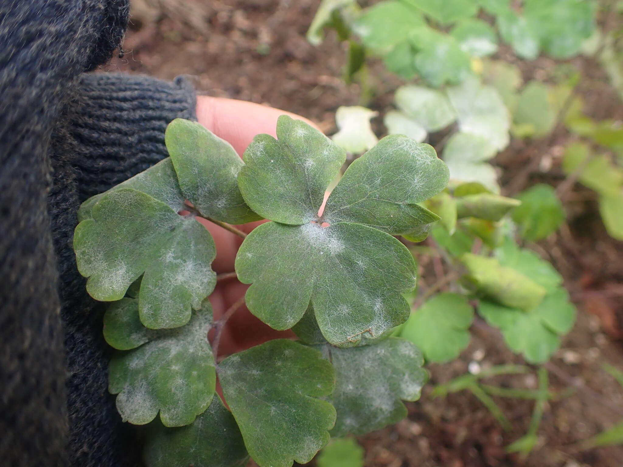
Operator: Estimate how far from the lens the green leaf at (326, 277) is. Report lengths in centimetres.
Robot: 14.4 cm
Operator: how big is the green leaf at (326, 277) lengthwise
Report lengths in centimetres.
Robot: 4.8 cm
Operator: Let me check the distance from the plant stem at (222, 323) to the green leaf at (326, 277). Report lengths in centimetres.
Robot: 4.1 cm
